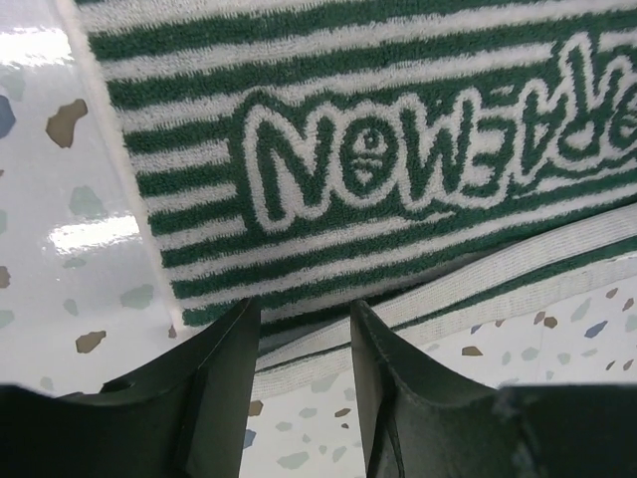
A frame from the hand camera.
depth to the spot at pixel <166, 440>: 5.8 centimetres.
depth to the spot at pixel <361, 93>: 15.9 centimetres.
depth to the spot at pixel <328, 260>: 18.5 centimetres.
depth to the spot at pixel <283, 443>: 23.6 centimetres.
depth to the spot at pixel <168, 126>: 14.8 centimetres.
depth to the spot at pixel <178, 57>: 14.1 centimetres.
